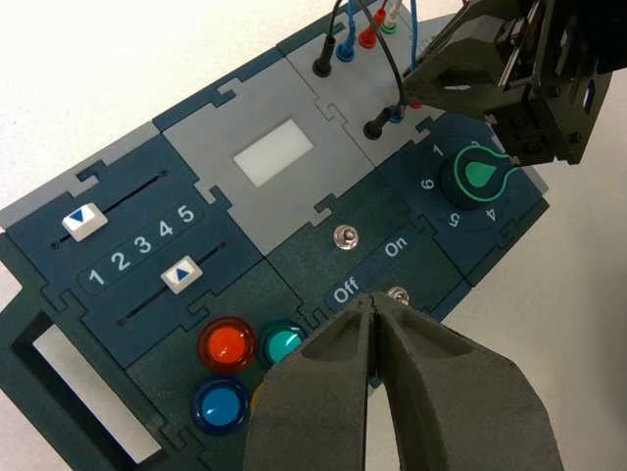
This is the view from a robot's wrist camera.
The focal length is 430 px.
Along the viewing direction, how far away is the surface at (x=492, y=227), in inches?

It's about 12.0 inches away.

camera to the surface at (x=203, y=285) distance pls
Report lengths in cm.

Approximately 25.6 centimetres.

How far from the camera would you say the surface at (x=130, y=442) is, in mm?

Roughly 270 millimetres from the viewpoint.

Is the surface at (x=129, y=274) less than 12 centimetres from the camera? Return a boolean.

False

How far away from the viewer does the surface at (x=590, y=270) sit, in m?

Close to 0.420 metres.

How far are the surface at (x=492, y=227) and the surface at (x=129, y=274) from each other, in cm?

Roughly 24.5 centimetres.

